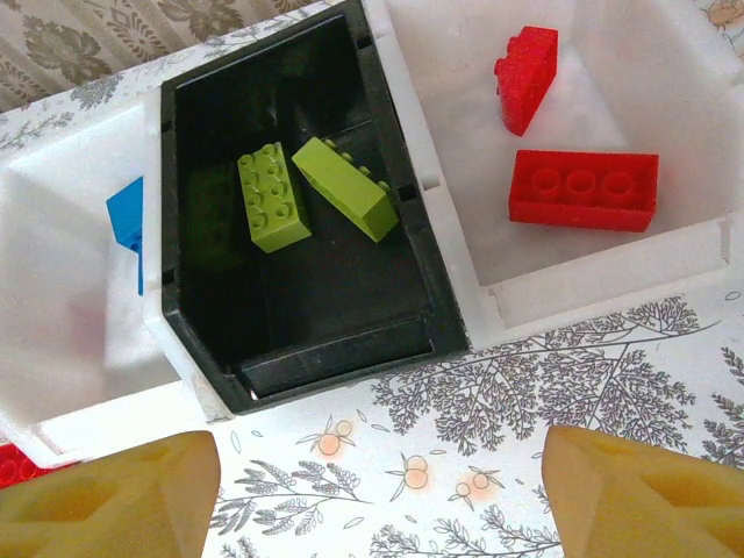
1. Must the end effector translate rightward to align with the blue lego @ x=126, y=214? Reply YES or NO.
NO
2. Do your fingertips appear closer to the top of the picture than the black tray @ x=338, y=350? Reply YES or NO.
NO
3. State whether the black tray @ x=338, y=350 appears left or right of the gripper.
left
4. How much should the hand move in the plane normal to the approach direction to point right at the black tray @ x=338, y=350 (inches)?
left by 0.7 in; down by 1.8 in
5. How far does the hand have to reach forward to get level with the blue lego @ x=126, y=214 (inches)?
~8.3 in
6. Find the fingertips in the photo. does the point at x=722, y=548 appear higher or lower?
lower
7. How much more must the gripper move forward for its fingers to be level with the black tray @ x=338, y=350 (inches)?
~4.1 in
